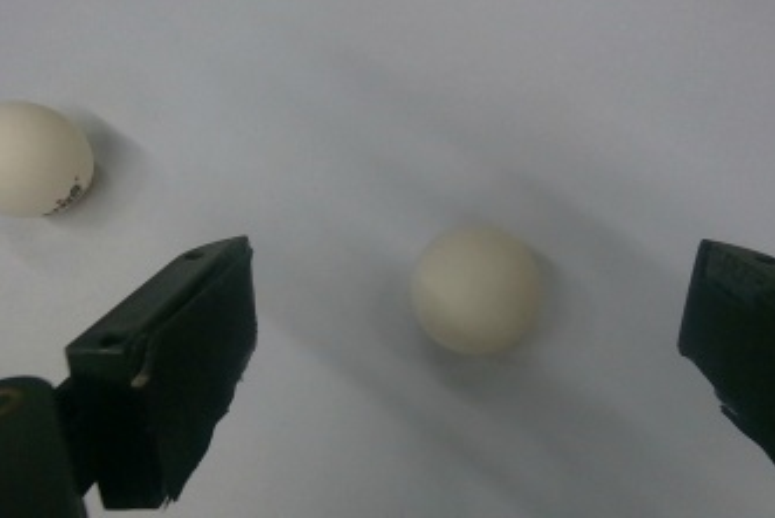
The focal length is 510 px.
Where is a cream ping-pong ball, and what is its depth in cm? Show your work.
Location: (17, 148)
Edges: (4, 211), (38, 106)
Apparent size = √((38 − 4)² + (211 − 106)²) = 110 px
Actual size ≈ 3.6 cm
Distance = focal length × actual size / apparent size = 510 × 3.6 / 110 = 16.7 cm
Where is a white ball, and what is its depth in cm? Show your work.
Location: (476, 275)
Edges: (413, 290), (539, 290)
Apparent size = 539 − 413 = 126 px
Actual size ≈ 3.7 cm
Distance = focal length × actual size / apparent size = 510 × 3.7 / 126 = 15.0 cm
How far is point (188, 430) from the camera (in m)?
0.070
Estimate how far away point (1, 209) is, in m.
0.166
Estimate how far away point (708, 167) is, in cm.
19.6
